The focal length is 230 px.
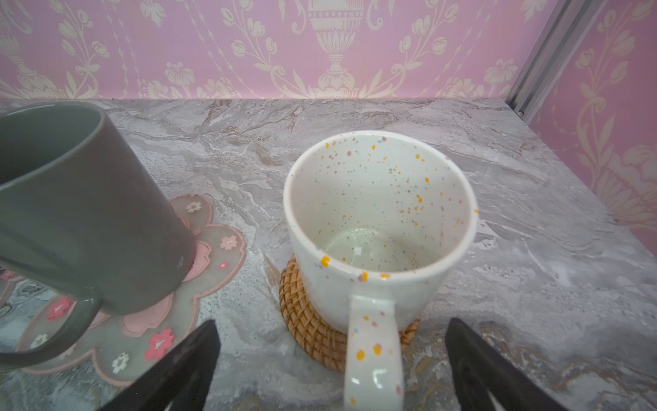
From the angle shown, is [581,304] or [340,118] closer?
[581,304]

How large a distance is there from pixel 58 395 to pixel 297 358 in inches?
5.79

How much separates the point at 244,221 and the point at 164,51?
0.354m

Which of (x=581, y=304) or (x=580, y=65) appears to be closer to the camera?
(x=581, y=304)

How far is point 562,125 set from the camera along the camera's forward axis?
1.146 feet

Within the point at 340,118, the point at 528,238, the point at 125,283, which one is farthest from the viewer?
the point at 340,118

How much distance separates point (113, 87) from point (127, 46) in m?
0.090

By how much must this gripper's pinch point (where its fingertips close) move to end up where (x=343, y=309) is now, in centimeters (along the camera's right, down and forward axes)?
(0.7, -0.4, 1.1)

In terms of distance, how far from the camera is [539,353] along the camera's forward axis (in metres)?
0.151

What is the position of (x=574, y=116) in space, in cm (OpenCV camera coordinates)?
(35.0, -11.2, 33.1)

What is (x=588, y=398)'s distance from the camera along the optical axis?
13.7cm

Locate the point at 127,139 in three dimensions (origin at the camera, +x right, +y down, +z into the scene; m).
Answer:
(-0.283, -0.079, 0.322)

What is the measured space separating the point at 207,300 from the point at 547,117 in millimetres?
525

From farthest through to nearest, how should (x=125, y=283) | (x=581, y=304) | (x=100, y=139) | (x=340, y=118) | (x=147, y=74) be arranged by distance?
(x=147, y=74) → (x=340, y=118) → (x=581, y=304) → (x=125, y=283) → (x=100, y=139)

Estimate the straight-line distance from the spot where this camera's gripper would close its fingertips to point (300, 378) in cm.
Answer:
7.7

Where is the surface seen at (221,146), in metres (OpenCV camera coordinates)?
(-0.146, -0.067, 0.309)

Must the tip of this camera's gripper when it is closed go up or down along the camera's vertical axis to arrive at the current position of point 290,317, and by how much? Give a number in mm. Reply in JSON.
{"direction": "down", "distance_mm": 27}

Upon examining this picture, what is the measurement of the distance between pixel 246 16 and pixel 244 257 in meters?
0.347

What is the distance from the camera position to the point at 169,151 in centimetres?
30.3

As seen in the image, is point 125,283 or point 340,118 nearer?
point 125,283

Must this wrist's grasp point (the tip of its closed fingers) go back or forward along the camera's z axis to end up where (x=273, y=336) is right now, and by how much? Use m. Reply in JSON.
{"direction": "forward", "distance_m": 0.067}

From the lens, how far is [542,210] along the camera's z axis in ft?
0.750

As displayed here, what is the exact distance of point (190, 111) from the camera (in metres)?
0.371

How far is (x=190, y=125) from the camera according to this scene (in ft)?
1.129

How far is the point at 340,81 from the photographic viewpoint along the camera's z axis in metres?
0.406

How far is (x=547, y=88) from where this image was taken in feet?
1.211

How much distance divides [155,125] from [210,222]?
22.7 centimetres
